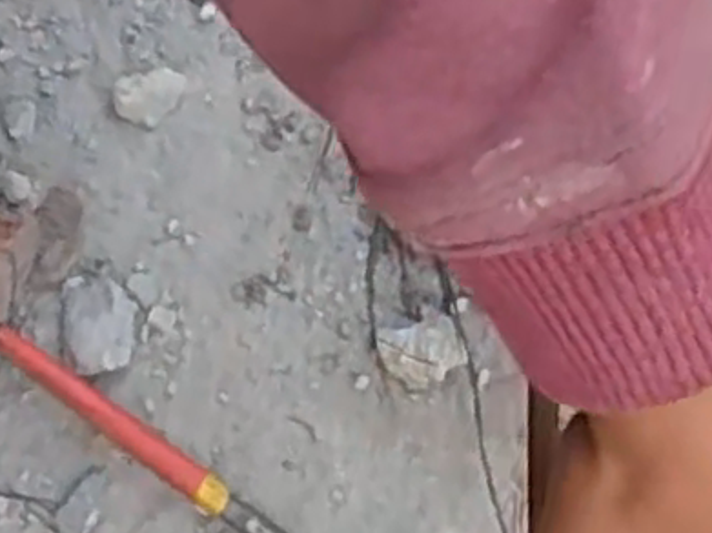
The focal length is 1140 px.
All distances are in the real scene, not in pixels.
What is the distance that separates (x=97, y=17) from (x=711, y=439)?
1.390 ft

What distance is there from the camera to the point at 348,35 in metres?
0.200

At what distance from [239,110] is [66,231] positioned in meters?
0.106

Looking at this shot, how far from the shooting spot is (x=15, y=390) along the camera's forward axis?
0.510 metres

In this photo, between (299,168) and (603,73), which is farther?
(299,168)

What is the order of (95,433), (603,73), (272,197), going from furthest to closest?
(272,197) > (95,433) > (603,73)

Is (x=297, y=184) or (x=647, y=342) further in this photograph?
(x=297, y=184)

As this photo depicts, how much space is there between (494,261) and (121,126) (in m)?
0.370

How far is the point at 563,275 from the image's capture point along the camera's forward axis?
0.215m

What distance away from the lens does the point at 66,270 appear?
52.8 cm

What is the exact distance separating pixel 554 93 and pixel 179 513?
1.171 feet

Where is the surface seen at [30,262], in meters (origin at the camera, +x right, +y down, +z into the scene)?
(-0.152, -0.002, 0.527)

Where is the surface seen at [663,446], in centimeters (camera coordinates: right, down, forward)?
(6.1, 3.5, 24.1)

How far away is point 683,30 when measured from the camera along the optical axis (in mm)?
192

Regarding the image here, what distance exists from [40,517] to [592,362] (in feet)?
1.109

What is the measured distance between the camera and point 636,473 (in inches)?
9.69

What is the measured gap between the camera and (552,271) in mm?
215

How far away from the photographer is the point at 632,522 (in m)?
0.250

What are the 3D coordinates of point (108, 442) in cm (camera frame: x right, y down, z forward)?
(-10.9, 7.7, 50.6)

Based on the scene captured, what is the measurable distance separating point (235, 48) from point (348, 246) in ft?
0.384

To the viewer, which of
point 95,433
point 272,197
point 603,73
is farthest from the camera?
point 272,197

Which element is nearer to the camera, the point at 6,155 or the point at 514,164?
the point at 514,164

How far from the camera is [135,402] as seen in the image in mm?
513
